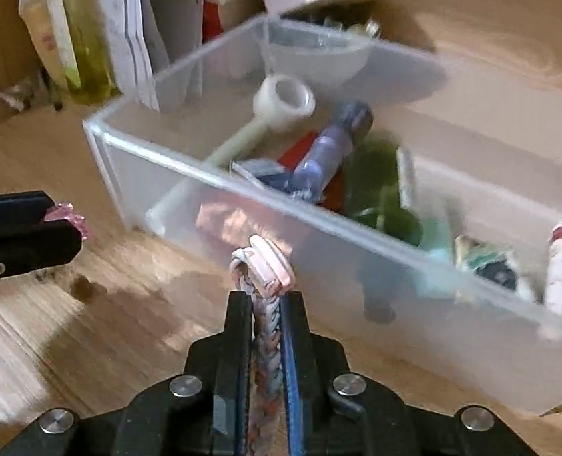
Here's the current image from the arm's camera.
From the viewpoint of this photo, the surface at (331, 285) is 6.6 inches away.
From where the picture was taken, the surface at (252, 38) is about 10.4 inches away.
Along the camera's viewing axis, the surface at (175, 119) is 9.0 inches out.
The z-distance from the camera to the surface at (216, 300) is 8.1 inches.
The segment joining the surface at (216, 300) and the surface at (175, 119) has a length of 4.2 inches.
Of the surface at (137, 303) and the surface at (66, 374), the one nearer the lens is the surface at (66, 374).
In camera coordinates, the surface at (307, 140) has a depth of 11.1 inches.
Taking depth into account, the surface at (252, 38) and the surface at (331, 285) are 7.4 inches apart.
